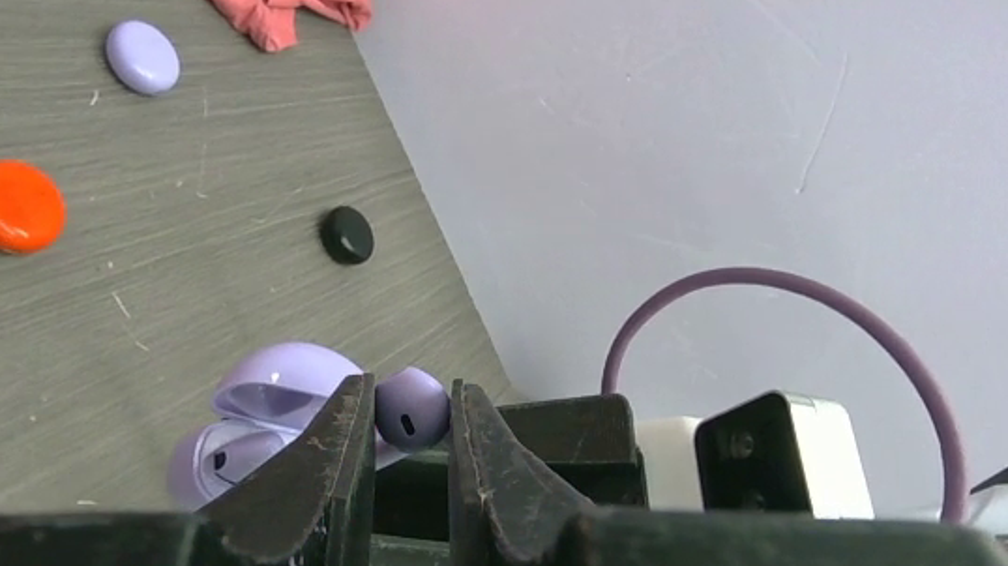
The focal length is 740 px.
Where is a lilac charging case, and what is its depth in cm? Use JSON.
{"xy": [285, 383], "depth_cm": 16.6}
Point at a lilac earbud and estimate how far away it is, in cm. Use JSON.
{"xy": [409, 402], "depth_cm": 14.0}
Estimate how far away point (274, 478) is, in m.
0.093
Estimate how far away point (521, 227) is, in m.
0.753
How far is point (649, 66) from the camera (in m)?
0.652
